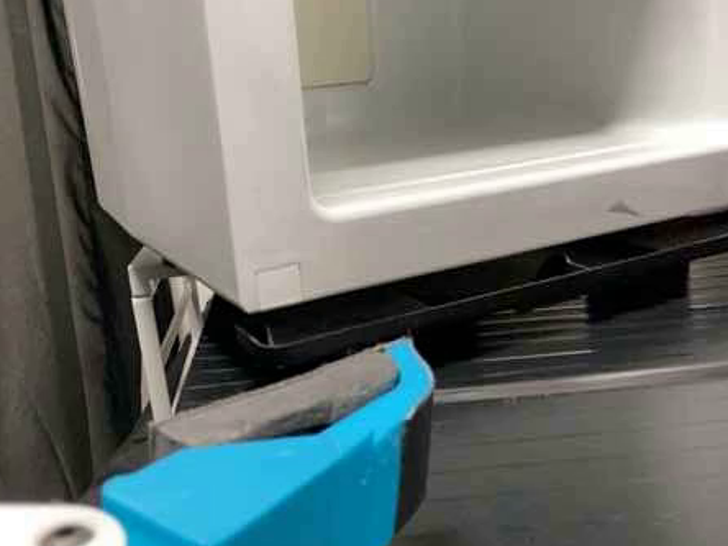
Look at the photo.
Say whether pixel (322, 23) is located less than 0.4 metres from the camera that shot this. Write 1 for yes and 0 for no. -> 0
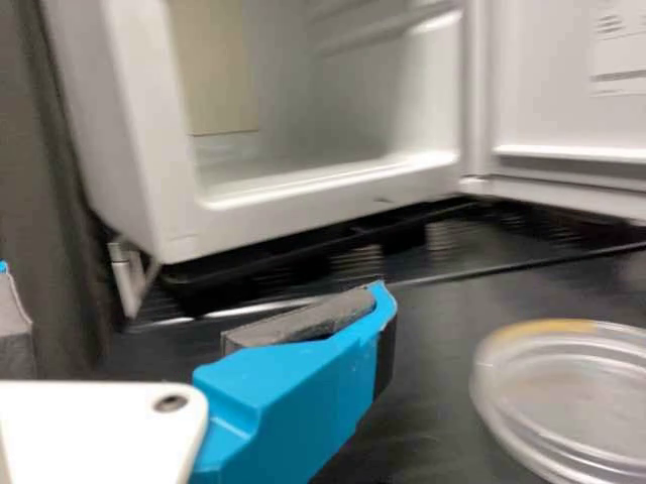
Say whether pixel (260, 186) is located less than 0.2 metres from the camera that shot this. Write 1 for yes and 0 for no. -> 0
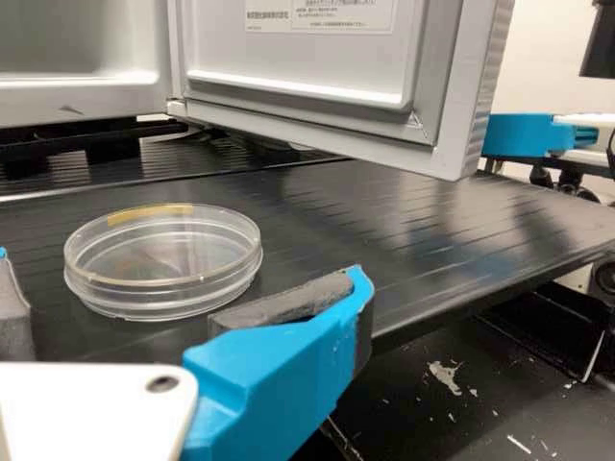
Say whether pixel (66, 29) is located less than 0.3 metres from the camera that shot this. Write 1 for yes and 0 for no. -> 0
